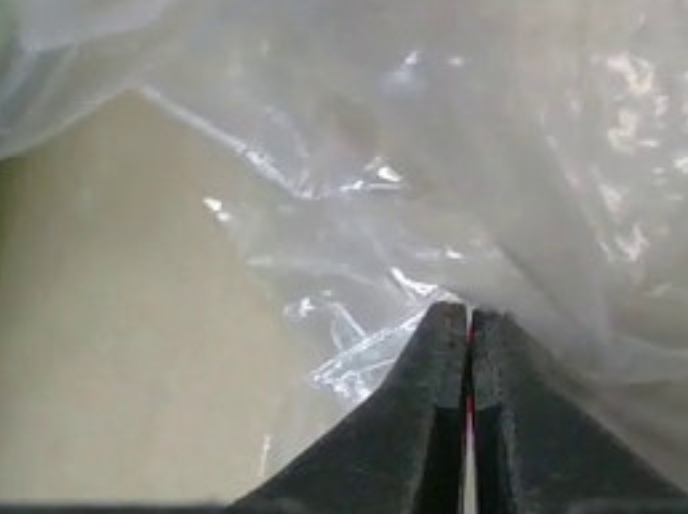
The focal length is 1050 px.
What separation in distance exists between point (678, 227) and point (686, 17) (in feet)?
0.091

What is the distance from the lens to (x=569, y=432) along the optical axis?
95mm

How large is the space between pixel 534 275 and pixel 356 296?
0.035 m

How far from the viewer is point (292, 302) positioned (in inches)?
7.19

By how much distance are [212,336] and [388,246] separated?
0.157 feet

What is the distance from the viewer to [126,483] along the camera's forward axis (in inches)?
8.59

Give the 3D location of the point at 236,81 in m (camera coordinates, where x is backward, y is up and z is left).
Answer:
(-0.191, 0.032, 0.019)

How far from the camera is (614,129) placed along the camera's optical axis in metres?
0.139

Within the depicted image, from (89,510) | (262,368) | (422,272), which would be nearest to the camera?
(89,510)

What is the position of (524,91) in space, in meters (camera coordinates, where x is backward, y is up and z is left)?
(-0.149, 0.024, -0.026)

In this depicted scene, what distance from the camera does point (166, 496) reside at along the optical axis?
209mm

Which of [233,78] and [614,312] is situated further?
[233,78]

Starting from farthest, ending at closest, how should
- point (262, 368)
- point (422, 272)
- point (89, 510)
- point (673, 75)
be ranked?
point (262, 368) > point (422, 272) > point (673, 75) > point (89, 510)

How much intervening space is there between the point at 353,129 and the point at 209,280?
45mm

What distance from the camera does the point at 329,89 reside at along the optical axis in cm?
17.5

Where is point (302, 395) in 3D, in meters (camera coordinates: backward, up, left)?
(-0.183, -0.024, 0.007)

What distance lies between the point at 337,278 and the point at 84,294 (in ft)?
0.240

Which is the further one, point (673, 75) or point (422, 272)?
point (422, 272)

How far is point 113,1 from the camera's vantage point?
0.208 metres

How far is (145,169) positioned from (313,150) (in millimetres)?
47

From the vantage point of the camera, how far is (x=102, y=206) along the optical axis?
0.721 feet

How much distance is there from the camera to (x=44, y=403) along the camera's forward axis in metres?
0.237
